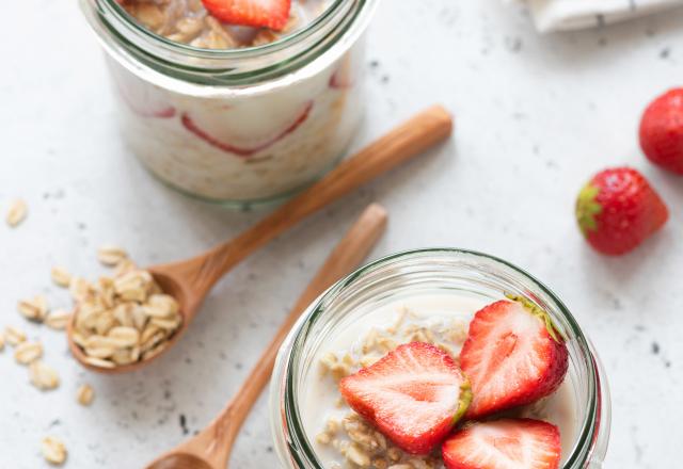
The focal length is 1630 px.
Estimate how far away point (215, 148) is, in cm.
52.7
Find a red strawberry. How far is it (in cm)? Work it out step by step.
Pixel: (410, 395)
Edge pixels: (339, 388), (469, 401)
Span in pixels = √((469 − 339)² + (401 − 388)²) = 131 px
Actual span ≈ 3.6 cm
Depth = focal length × actual span ÷ span in pixels = 1630 × 3.6 ÷ 131 = 44.8 cm
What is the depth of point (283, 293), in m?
0.561
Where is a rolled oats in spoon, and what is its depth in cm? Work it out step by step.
Pixel: (123, 316)
Edge pixels: (74, 324), (178, 307)
Span in pixels = √((178 − 74)² + (324 − 307)²) = 105 px
Actual span ≈ 3.5 cm
Depth = focal length × actual span ÷ span in pixels = 1630 × 3.5 ÷ 105 = 54.3 cm
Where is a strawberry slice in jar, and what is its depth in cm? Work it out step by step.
Pixel: (245, 128)
Edge pixels: (188, 130), (305, 120)
Span in pixels = √((305 − 188)² + (130 − 120)²) = 117 px
Actual span ≈ 3.7 cm
Depth = focal length × actual span ÷ span in pixels = 1630 × 3.7 ÷ 117 = 51.5 cm
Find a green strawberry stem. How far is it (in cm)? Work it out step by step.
Pixel: (539, 316)
Edge pixels: (506, 293), (565, 340)
Span in pixels = √((565 − 506)² + (340 − 293)²) = 75 px
Actual span ≈ 2.1 cm
Depth = focal length × actual span ÷ span in pixels = 1630 × 2.1 ÷ 75 = 45.6 cm
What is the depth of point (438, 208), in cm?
57.0
